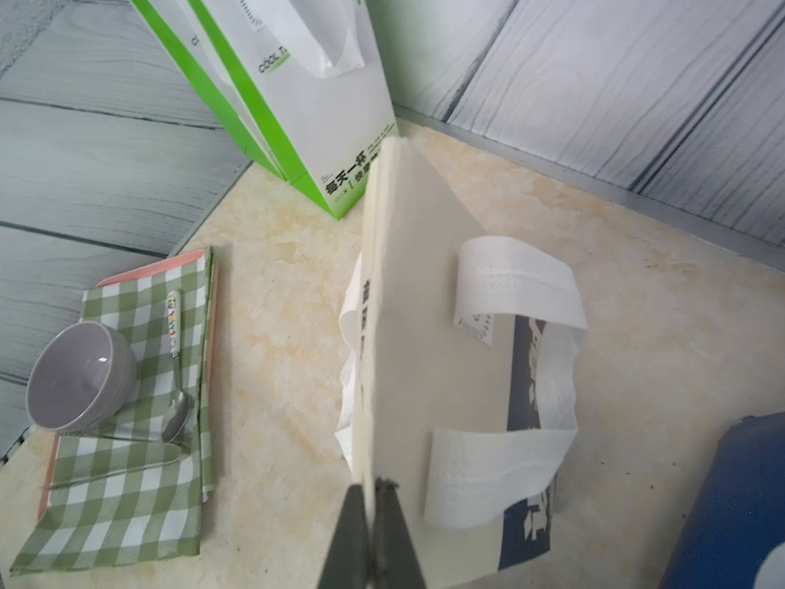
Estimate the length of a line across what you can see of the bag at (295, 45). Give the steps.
True size ≈ 12.0 cm
Opposite edges: (231, 81), (366, 8)
Size in the image = sqrt((366 - 231)^2 + (81 - 8)^2) = 153 px
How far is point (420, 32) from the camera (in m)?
0.38
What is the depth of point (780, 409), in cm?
26.2
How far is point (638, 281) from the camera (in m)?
0.32
